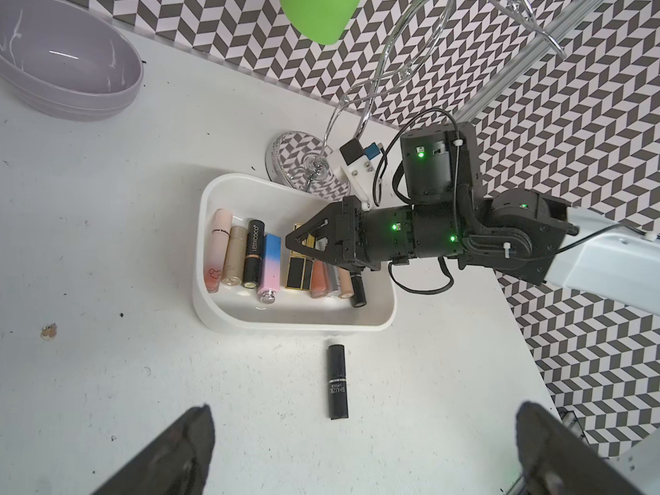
(1) Does the black lipstick lie on the left-hand or right-hand side of the gripper?
Solution: Left.
(2) If the end effector travels 0.4 m straight along where it's pointed, does it stop short of the black lipstick? Answer yes or no.
Solution: No.
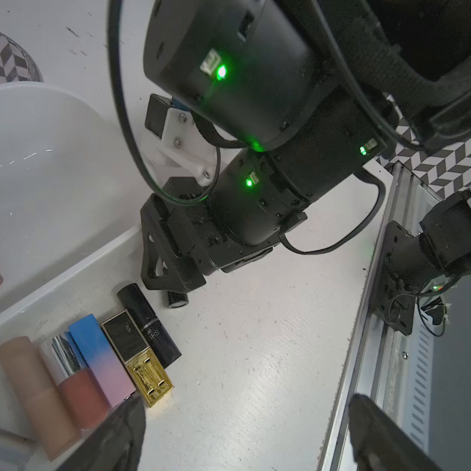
(3) Does the storage box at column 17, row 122 lie on the left-hand or right-hand side of the gripper?
Solution: Left.
(4) If the end effector travels 0.5 m straight along where it's pointed, does it stop short of the storage box? Answer yes or no.
Solution: No.
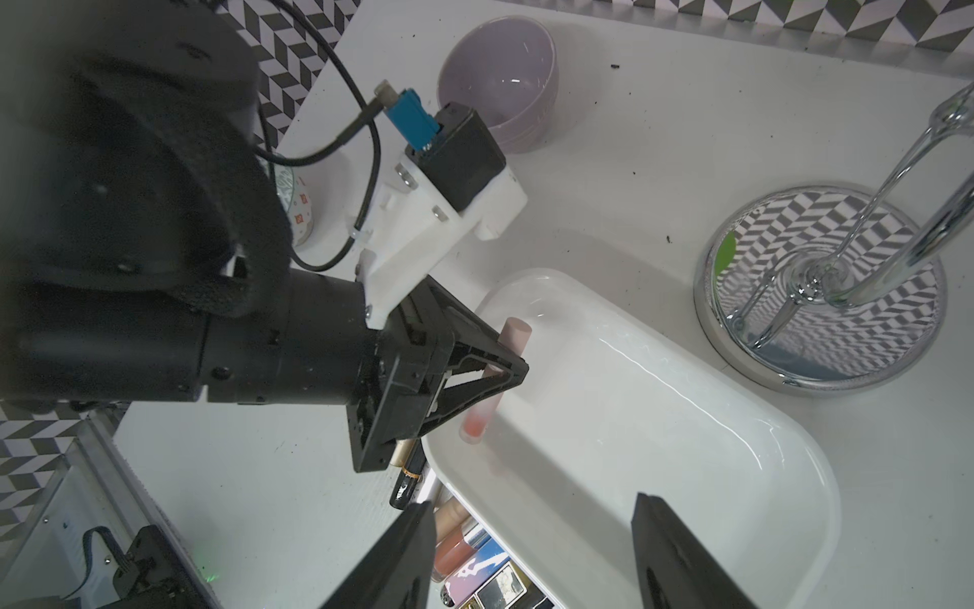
(5) Does the box at column 658, row 421 lie on the left-hand or right-hand side of the gripper?
Solution: Right.
(6) If the end effector travels 0.26 m straight along where it's pointed, does it stop short of the box at column 658, row 421? Answer yes or no.
Solution: No.
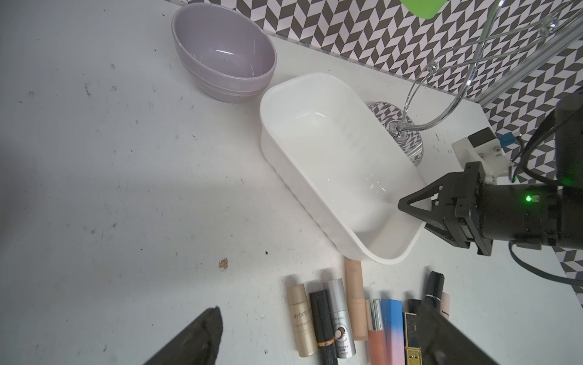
(7) Does the storage box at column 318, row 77 lie on the left-hand or right-hand side of the gripper?
Solution: Right.
(8) If the end effector travels 0.5 m straight along where it's pointed, does it stop short of the storage box? Answer yes or no.
Solution: No.
